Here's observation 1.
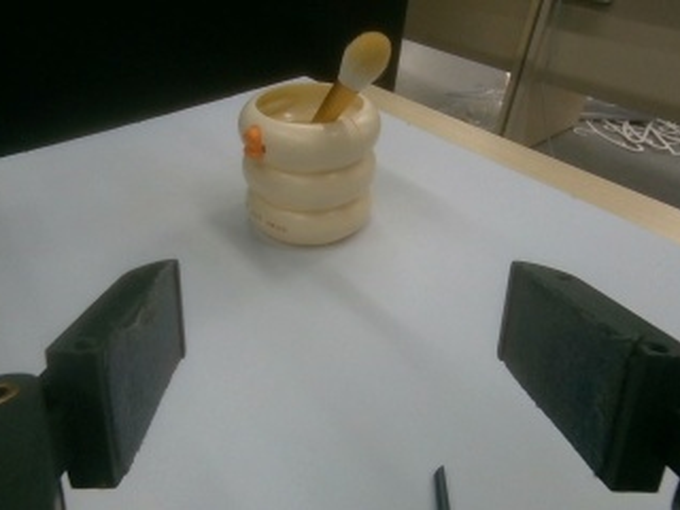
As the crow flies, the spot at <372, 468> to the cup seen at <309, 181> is 0.183 m.
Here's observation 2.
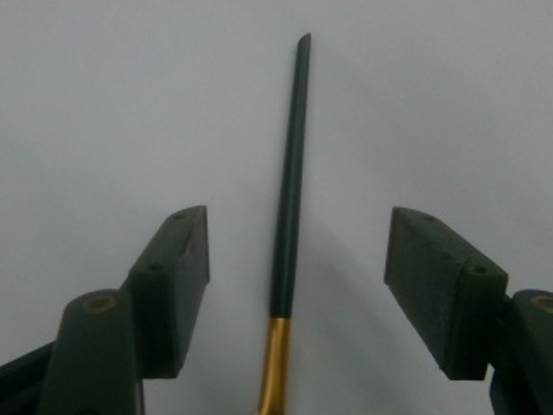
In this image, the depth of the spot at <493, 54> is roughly 0.155 m.
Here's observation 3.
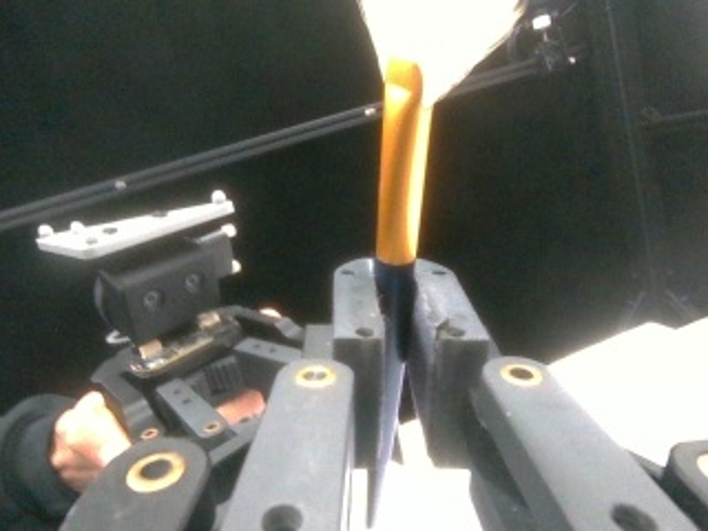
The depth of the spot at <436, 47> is 0.077 m.
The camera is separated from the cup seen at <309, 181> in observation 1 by 0.317 m.
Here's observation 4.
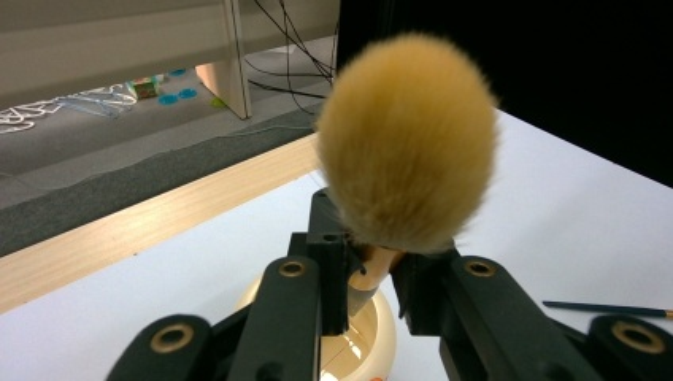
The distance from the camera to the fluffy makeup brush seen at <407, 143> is 0.056 m.
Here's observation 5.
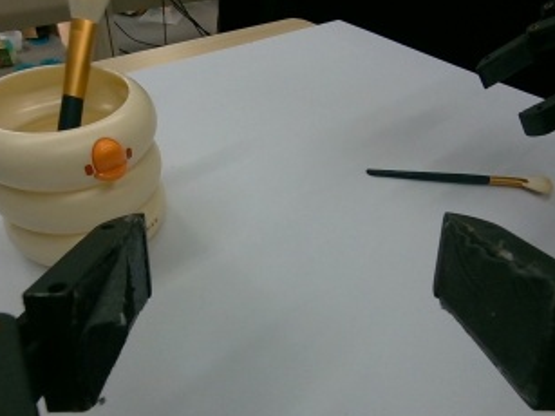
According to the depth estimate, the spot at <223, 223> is 0.289 m from the camera.
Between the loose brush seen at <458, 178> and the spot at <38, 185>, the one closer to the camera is the spot at <38, 185>.
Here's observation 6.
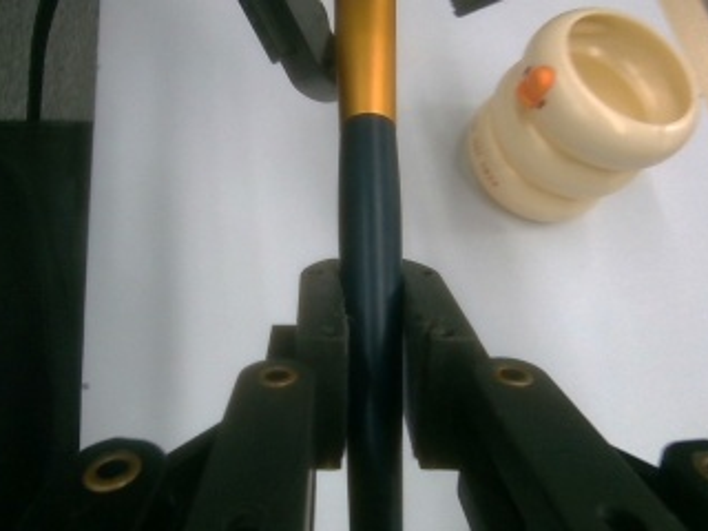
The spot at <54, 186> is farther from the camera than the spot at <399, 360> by 0.251 m.
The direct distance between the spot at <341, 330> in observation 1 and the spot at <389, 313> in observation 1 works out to 0.036 m.
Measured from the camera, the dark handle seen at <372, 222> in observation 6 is 0.094 m away.
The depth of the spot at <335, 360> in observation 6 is 0.075 m.
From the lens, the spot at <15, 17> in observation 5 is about 1.352 m away.
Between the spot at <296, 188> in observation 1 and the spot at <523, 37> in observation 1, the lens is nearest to the spot at <296, 188> in observation 1.
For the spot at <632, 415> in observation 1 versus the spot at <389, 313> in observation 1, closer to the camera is the spot at <632, 415> in observation 1.
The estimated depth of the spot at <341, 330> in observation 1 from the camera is 0.297 m.
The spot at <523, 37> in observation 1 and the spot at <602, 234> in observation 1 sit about 1.501 m from each other.
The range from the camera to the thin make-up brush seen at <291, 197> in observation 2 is 0.133 m.
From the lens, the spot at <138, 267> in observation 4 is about 0.340 m away.
